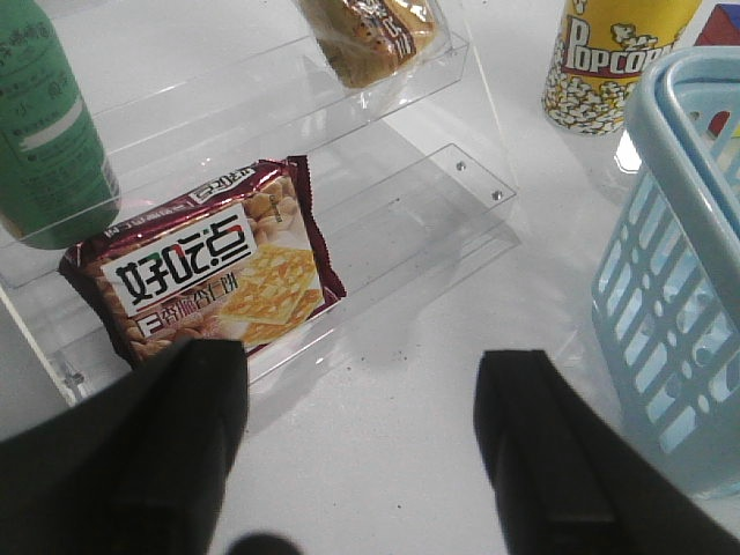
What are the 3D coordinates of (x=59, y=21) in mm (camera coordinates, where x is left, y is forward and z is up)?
(362, 665, 268)

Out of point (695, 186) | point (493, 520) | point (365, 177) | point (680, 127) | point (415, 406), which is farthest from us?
point (365, 177)

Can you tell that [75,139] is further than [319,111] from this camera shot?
No

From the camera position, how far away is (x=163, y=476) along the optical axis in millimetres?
77

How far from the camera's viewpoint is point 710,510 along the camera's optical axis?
1.138 ft

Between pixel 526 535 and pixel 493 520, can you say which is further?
pixel 493 520

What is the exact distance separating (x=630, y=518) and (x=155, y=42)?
2.257 ft

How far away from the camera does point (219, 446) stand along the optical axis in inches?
3.54

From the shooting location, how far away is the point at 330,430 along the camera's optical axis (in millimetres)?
369

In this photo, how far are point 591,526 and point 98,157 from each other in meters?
0.309

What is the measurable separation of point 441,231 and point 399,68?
154mm

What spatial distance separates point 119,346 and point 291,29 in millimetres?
471

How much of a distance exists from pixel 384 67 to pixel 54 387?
302 mm

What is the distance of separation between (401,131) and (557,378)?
48.0 centimetres

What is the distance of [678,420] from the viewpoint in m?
0.318

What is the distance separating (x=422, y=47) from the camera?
1.236 ft

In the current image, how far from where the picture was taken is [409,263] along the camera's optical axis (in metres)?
0.456

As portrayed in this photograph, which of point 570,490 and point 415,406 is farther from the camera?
point 415,406

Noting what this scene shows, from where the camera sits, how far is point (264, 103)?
0.574 metres

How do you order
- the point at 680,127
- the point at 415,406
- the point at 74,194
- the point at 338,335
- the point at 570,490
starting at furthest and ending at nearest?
the point at 338,335
the point at 415,406
the point at 74,194
the point at 680,127
the point at 570,490

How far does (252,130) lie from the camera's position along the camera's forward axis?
0.544 m

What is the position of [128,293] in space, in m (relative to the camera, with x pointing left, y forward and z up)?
(0.127, 0.300, -0.022)

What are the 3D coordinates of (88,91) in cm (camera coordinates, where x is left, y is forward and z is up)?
(28.6, 57.9, 16.2)
